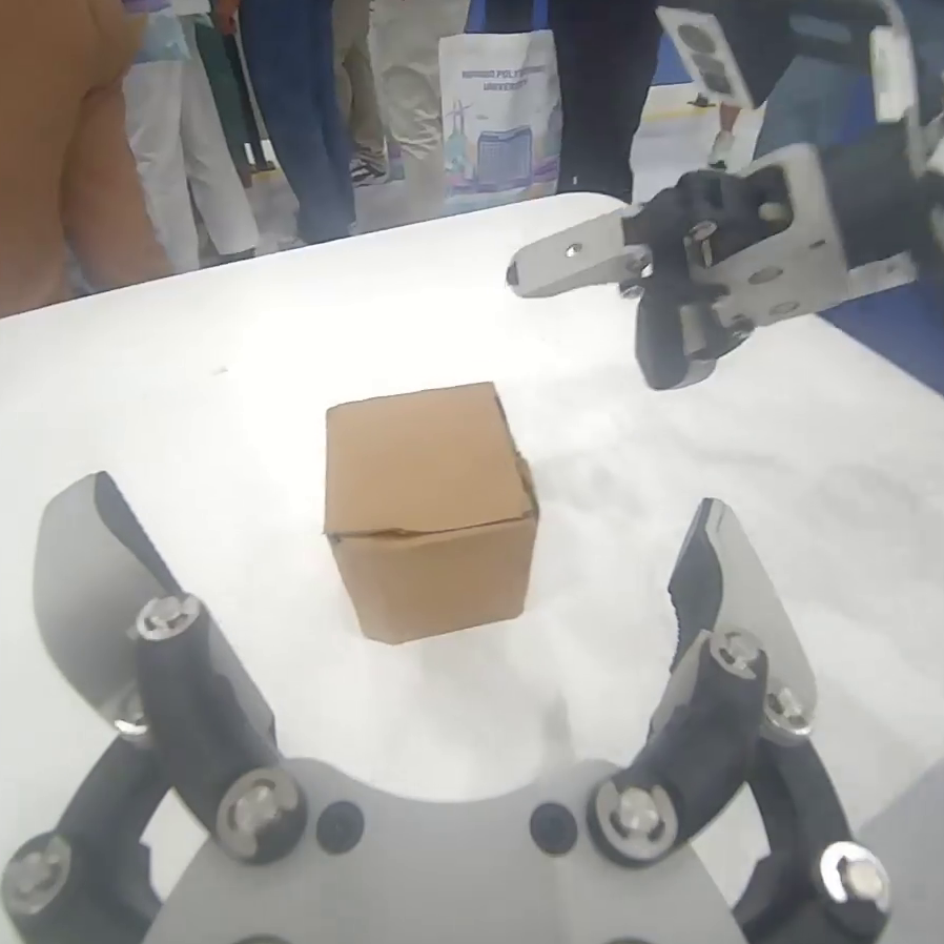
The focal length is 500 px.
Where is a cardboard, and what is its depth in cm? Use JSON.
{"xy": [432, 508], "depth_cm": 19.4}
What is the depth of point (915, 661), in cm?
22.7
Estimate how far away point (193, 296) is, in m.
0.464
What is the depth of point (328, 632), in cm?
24.8
